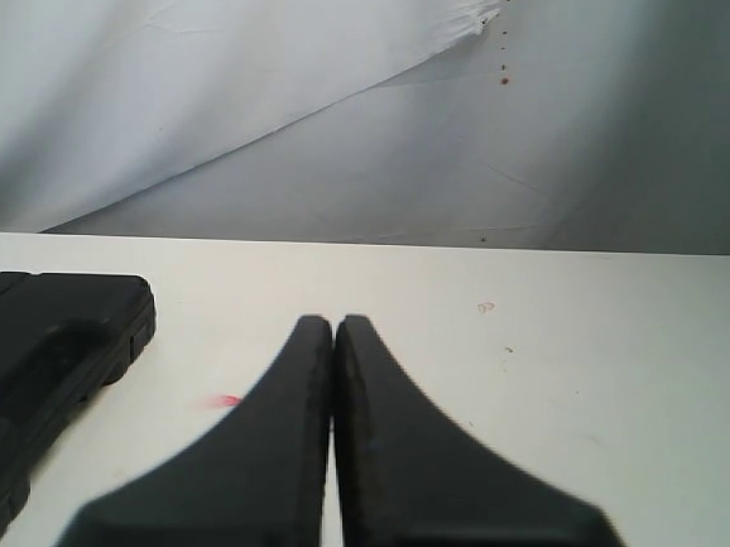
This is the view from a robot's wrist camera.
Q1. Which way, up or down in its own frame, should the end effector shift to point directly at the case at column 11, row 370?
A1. down

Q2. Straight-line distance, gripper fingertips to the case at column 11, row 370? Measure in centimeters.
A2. 37.2

